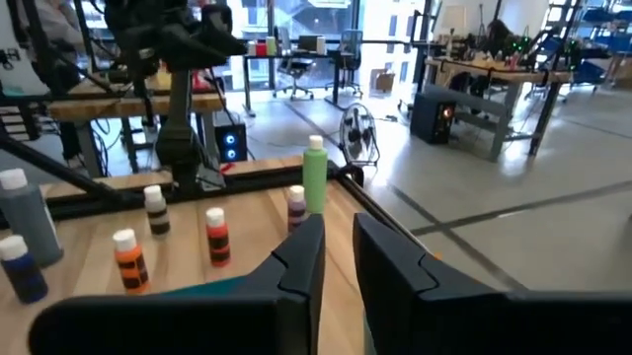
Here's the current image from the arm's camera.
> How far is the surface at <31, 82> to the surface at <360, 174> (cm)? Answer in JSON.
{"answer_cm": 168.4}
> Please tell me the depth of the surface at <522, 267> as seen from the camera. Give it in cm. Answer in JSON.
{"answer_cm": 179.4}
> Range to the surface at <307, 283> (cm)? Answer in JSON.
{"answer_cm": 6.3}
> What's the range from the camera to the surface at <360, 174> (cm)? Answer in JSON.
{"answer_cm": 83.5}
